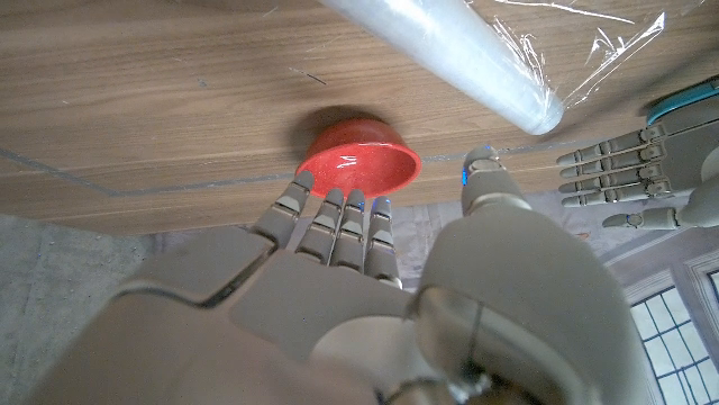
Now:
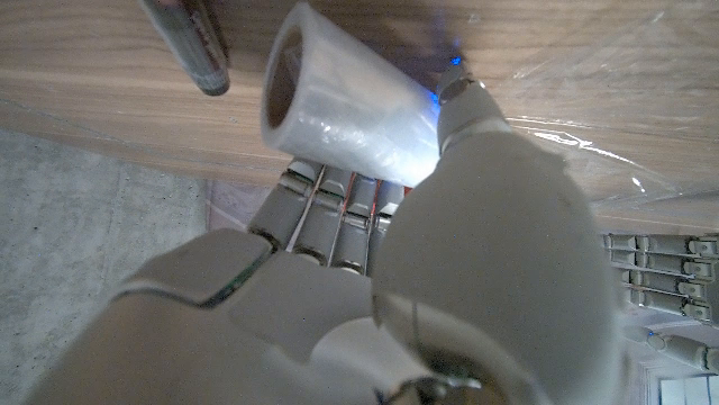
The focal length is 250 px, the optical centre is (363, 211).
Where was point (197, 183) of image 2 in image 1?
[142, 244]
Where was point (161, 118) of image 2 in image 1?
[119, 104]
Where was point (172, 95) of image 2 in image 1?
[142, 51]
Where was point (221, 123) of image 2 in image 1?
[191, 93]
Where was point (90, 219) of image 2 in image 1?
out of view
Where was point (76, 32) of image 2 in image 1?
out of view
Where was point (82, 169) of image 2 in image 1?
out of view
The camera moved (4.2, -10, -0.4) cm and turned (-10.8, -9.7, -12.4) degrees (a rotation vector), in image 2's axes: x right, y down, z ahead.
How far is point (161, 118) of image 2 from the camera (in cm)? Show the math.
In image 1: (119, 104)
Lens distortion: small, but non-square pixels can throw off triangulation
Depth by eye ~ 25.6 cm
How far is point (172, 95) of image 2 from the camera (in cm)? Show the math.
In image 1: (142, 51)
Lens distortion: small, but non-square pixels can throw off triangulation
Depth by eye ~ 19.6 cm
